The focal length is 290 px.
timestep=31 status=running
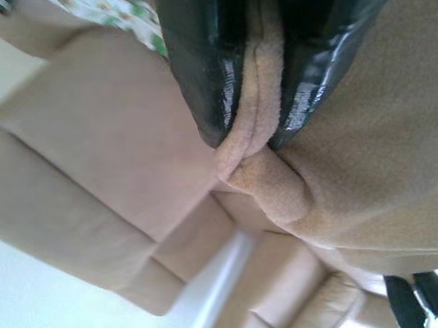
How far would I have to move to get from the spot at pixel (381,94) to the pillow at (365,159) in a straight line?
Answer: roughly 0.9 inches
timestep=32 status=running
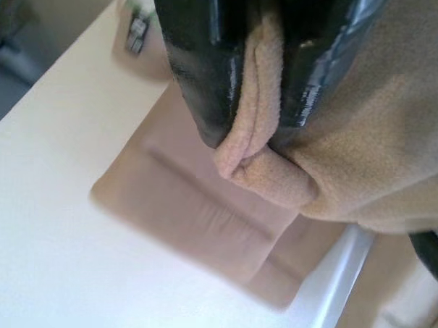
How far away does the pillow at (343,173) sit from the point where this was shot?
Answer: 3.9 inches.
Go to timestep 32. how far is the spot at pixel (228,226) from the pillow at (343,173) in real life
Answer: Around 33.4 inches, point to point.
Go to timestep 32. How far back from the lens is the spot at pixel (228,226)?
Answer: It's roughly 36.4 inches from the lens.
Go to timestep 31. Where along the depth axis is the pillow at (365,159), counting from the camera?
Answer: About 4.1 inches from the camera.
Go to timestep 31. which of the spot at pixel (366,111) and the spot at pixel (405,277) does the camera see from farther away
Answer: The spot at pixel (405,277) is further.
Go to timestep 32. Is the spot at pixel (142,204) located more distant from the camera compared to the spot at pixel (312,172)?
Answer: Yes
